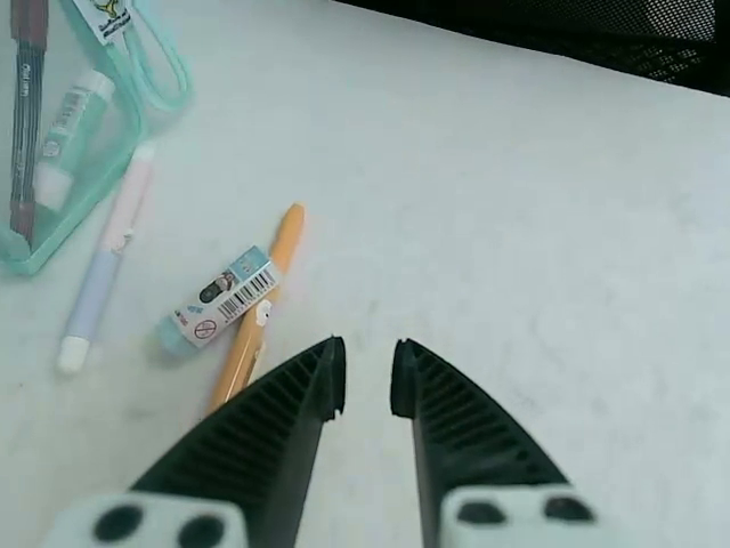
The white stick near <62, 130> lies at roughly 29cm from the camera.
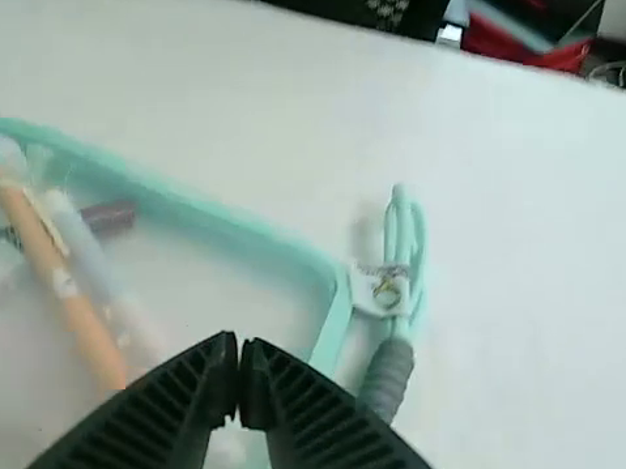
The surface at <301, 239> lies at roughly 29cm from the camera.
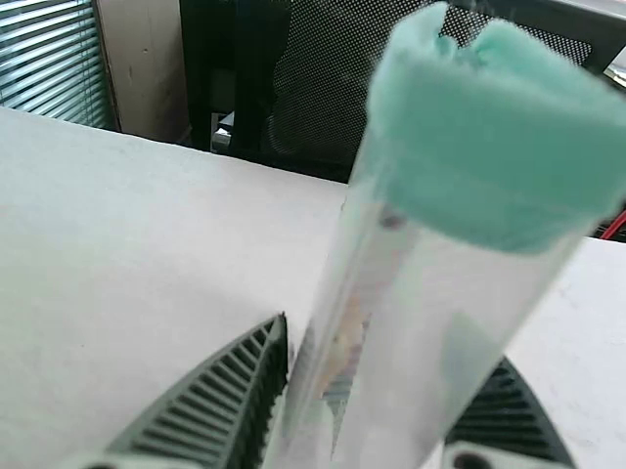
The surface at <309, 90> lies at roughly 60cm from the camera.
